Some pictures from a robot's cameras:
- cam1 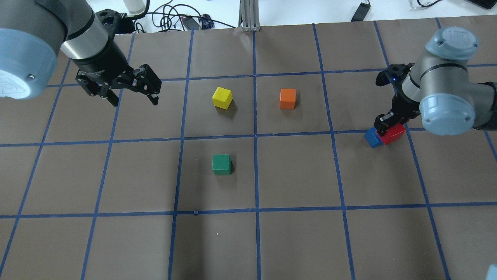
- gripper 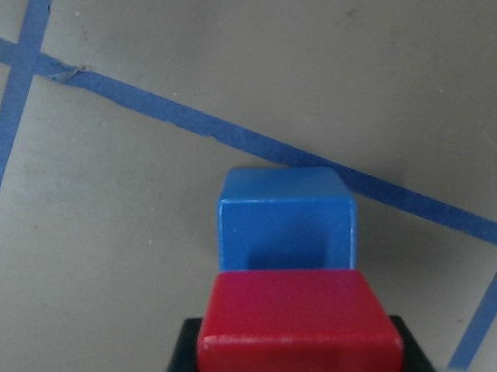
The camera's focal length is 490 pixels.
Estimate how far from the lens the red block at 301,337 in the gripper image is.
12.8 centimeters
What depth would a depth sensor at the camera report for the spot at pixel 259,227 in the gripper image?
17.6 centimeters
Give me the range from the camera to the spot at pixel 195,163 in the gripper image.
22.1 centimeters
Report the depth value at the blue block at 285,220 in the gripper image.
17.5 centimeters
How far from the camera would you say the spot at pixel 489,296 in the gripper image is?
23.3 centimeters
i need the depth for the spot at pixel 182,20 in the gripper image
20.6 centimeters
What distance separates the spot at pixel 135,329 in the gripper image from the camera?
24.3 centimeters
